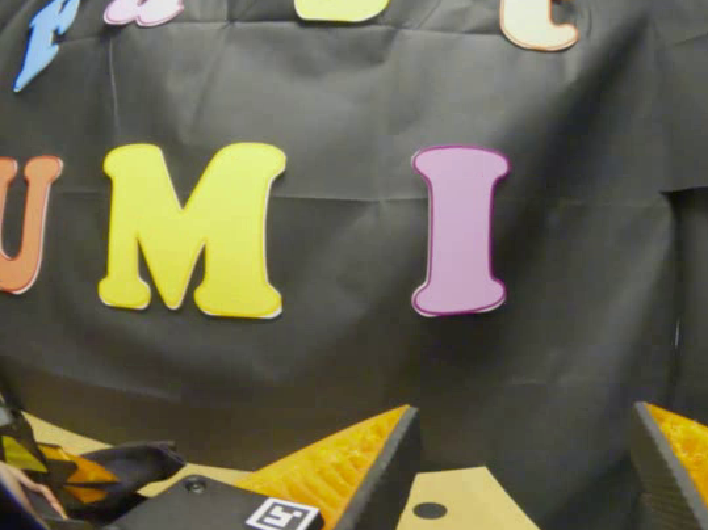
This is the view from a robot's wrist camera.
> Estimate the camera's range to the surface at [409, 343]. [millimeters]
About 634 millimetres
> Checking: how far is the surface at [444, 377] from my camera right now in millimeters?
About 643 millimetres
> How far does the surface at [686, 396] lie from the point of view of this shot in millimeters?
About 533 millimetres
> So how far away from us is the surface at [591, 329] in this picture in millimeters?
About 624 millimetres
